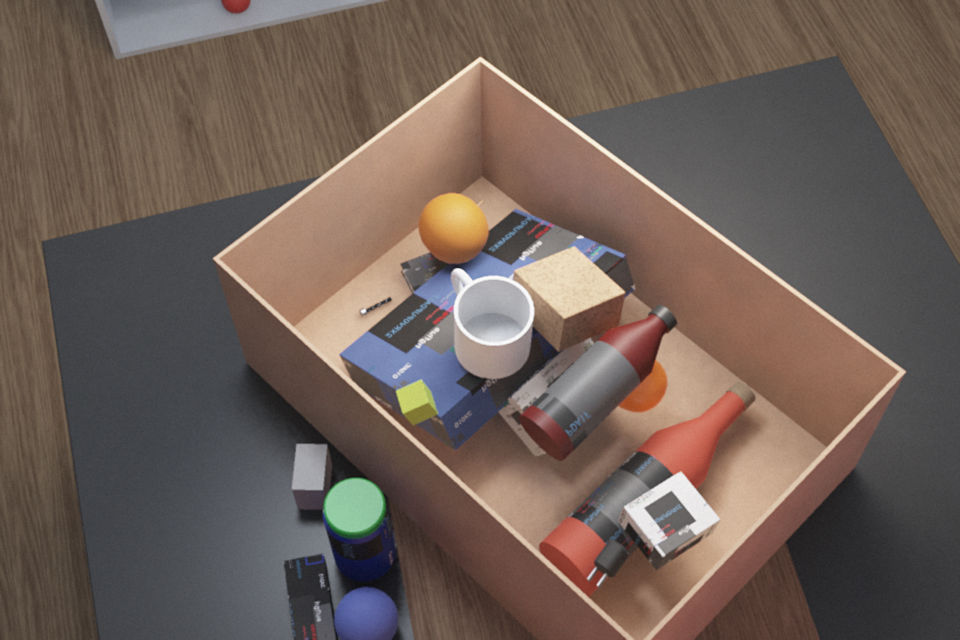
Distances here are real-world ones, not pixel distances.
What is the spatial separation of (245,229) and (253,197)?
51 mm

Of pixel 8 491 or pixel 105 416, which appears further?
pixel 8 491

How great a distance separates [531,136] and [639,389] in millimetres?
343

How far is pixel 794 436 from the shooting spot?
60.20 inches

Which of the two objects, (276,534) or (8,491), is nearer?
(276,534)

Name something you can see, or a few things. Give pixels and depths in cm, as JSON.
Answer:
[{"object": "block", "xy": [416, 402], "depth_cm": 139.2}, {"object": "jar", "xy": [359, 529], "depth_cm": 133.7}]

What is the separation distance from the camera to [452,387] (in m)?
1.437

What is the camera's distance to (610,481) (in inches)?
56.34

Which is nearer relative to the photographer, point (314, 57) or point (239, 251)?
point (239, 251)

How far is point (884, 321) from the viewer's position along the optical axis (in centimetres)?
161.5

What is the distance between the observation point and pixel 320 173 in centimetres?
258.1

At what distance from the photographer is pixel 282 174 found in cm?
258.1

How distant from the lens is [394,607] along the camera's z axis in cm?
138.4

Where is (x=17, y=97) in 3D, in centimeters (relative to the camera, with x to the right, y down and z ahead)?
(-93.7, -45.1, 269.2)

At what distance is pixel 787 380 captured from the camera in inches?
58.76

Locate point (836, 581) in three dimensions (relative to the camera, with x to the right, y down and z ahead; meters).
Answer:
(0.387, 0.284, 1.441)

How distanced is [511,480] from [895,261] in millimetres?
569

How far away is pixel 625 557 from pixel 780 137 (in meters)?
0.677
